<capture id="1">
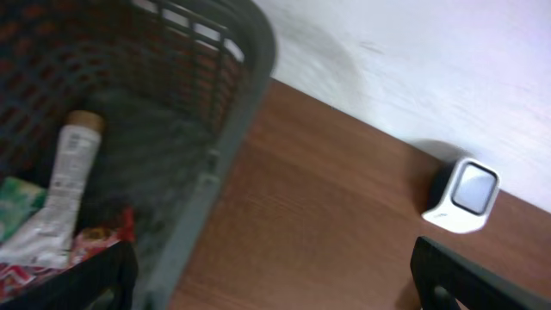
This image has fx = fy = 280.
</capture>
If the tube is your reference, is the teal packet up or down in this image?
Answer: up
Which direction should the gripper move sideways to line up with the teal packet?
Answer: left
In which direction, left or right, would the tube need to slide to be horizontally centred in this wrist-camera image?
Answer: right
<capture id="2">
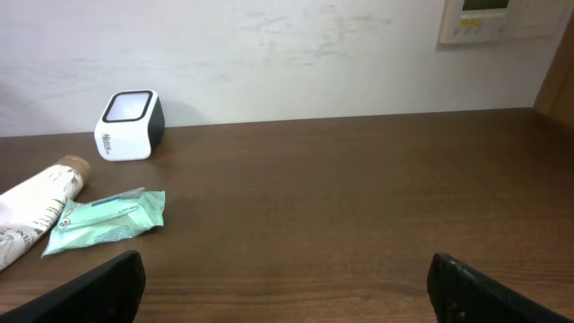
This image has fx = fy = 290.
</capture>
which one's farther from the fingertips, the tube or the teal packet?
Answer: the tube
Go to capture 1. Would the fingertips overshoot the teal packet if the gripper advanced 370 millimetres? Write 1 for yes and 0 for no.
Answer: 1
